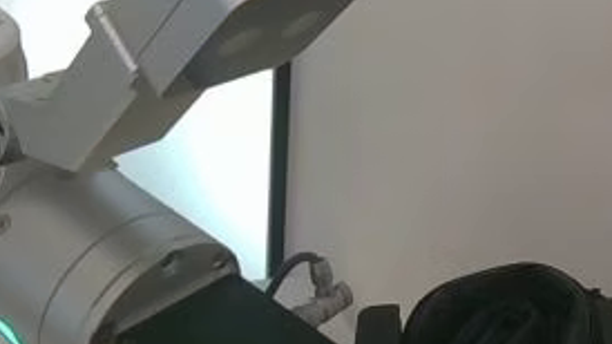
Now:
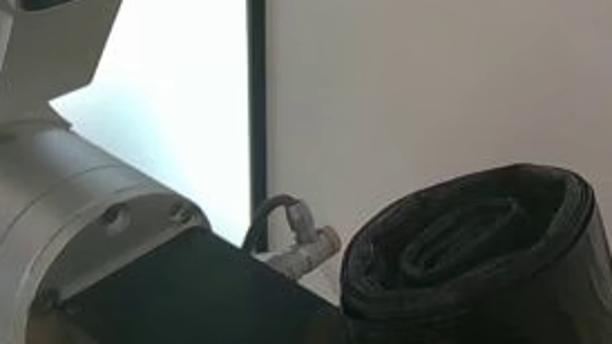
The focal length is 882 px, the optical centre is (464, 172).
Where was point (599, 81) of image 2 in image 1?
out of view
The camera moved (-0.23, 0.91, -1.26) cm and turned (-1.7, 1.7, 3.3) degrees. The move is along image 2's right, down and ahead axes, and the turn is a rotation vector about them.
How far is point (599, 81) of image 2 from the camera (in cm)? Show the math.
Match in image 1: out of view, so can't triangulate
Depth ~ 44.3 cm
